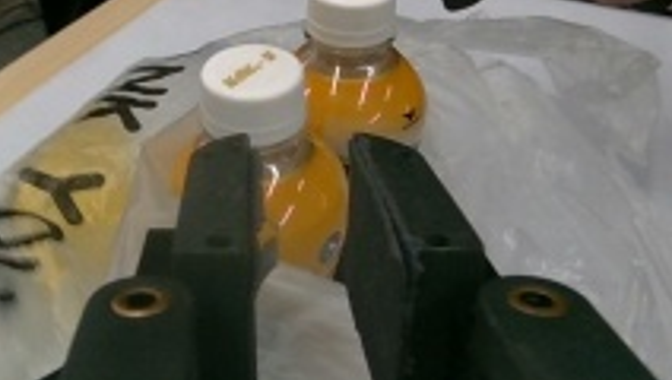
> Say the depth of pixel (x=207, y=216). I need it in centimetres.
around 8.4 cm
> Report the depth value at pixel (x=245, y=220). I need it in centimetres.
around 8.4 cm
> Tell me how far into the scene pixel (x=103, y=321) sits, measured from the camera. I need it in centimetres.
around 6.6 cm
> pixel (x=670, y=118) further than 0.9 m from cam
no
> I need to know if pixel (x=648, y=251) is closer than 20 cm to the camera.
no
